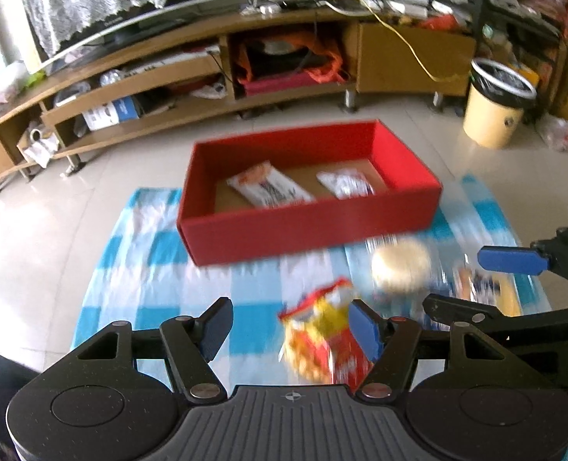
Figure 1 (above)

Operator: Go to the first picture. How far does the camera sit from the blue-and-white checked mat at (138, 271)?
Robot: 31.9 centimeters.
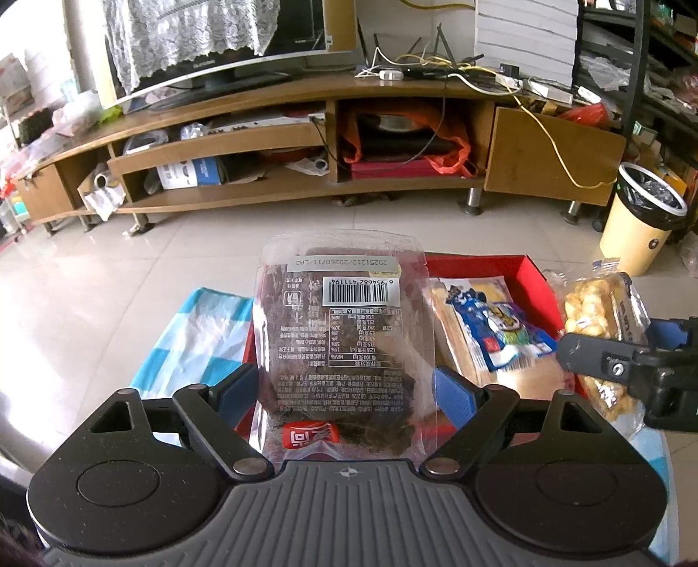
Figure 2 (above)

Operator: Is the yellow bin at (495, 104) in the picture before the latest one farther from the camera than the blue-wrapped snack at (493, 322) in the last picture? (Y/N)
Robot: Y.
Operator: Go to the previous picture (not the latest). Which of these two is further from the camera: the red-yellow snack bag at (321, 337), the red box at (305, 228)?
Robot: The red box.
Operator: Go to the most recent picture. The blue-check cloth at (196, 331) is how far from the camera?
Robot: 33.0 centimeters.
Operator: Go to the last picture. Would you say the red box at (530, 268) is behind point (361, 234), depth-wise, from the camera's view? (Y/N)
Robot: Y.
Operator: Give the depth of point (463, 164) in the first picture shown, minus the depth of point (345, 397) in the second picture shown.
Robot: 64.5 centimeters.
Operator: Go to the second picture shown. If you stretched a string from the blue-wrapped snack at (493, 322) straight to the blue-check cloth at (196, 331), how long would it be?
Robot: 29.7 centimeters.
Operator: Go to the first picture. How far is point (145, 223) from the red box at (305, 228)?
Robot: 22.9 centimeters.
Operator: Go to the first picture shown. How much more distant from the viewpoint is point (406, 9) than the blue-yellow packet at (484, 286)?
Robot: 45.2 centimeters.
